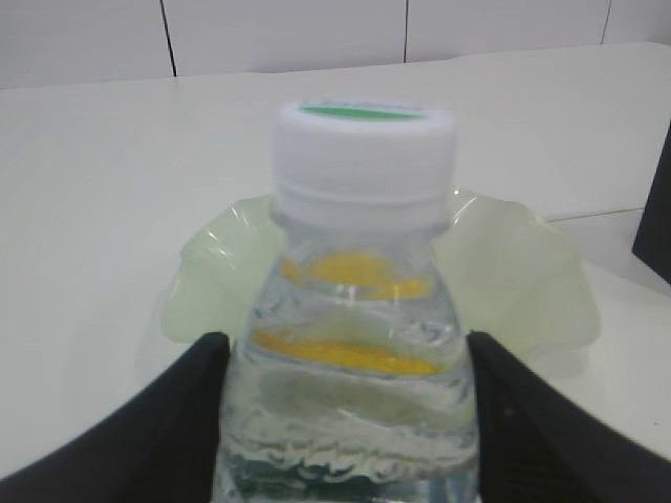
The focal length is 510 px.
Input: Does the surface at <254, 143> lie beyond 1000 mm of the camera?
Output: no
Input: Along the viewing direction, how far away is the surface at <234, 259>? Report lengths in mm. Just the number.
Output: 307
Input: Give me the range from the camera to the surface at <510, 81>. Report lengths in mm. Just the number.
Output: 786
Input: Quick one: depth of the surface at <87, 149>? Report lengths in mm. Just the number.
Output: 589
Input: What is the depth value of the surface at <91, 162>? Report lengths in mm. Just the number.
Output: 552
